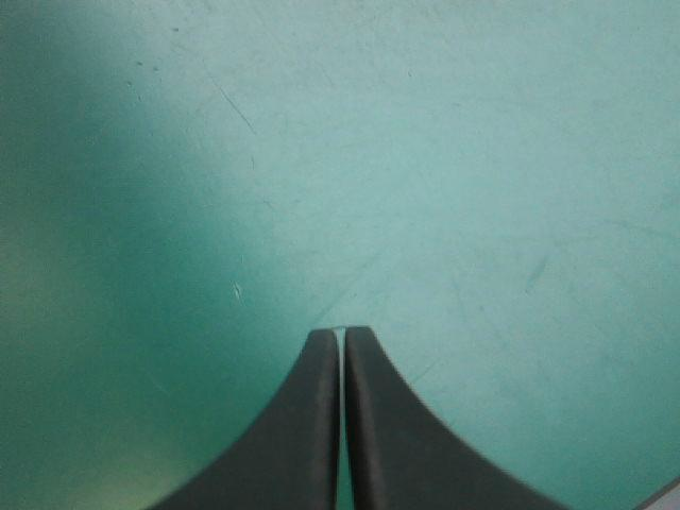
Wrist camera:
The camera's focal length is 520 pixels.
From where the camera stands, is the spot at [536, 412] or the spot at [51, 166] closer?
The spot at [536, 412].
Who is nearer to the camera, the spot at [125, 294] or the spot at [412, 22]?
The spot at [125, 294].
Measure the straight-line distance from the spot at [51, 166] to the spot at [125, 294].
8.6 centimetres.
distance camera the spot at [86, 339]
25.2 centimetres.
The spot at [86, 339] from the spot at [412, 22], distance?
24.1 centimetres.
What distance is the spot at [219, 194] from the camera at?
27.4 centimetres.
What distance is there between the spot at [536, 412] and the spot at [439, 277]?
7.2 centimetres.
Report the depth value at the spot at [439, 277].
25.4 centimetres.
